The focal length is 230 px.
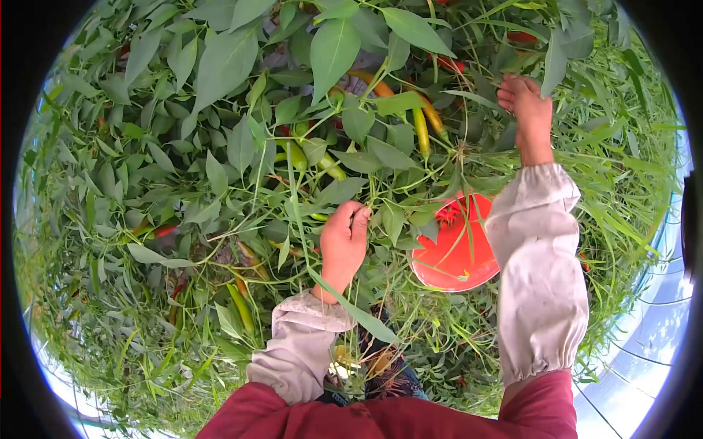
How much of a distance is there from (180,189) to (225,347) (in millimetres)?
321

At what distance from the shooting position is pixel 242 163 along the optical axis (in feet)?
0.807

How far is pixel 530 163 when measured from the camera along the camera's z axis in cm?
21.2

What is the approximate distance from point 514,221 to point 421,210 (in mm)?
128

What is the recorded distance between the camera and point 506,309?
20.9cm

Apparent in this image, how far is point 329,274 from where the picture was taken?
0.343m

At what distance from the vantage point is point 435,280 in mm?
592

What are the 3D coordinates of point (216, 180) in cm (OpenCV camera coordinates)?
(-16.8, -5.7, 23.1)

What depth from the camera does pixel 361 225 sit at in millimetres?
342

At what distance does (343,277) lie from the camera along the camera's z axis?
0.335 meters

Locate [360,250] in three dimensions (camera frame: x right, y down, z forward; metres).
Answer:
(0.007, 0.034, 0.335)

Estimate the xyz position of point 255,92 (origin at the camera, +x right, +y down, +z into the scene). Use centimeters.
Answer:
(-12.8, -17.4, 23.1)

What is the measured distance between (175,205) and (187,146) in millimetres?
177

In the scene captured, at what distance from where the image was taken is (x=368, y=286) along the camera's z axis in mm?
380

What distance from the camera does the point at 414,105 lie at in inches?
11.68
